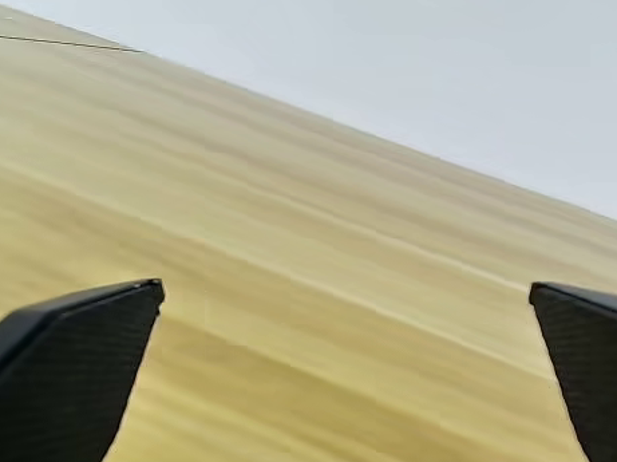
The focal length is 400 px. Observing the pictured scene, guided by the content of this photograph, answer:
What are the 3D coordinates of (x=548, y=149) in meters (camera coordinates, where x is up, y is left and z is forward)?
(0.119, -0.348, 0.567)

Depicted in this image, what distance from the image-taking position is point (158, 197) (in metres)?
0.324

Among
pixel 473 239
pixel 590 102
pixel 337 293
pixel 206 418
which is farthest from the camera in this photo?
pixel 590 102

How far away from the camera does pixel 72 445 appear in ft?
0.227

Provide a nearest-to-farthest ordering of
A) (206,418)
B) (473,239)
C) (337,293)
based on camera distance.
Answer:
(206,418) → (337,293) → (473,239)

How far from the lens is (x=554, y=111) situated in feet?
1.792

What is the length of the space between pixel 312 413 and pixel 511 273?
0.788ft

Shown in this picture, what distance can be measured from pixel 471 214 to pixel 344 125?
263 millimetres

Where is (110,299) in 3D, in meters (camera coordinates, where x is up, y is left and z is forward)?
(-0.013, 0.038, 0.081)

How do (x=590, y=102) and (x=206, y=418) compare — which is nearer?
(x=206, y=418)

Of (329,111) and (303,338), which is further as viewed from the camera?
(329,111)

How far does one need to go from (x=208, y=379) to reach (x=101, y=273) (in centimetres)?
9.6

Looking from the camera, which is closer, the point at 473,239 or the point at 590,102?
the point at 473,239

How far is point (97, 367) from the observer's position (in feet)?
0.251

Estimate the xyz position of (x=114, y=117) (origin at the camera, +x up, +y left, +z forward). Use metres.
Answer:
(0.115, 0.195, 0.431)

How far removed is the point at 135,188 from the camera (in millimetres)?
327

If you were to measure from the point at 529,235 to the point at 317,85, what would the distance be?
0.366 metres

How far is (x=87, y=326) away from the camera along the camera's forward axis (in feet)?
0.239

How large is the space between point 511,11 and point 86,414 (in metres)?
0.620

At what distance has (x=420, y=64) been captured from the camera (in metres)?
0.566

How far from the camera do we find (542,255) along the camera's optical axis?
39.7 centimetres

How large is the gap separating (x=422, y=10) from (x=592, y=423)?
0.582 m

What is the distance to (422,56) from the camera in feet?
1.841
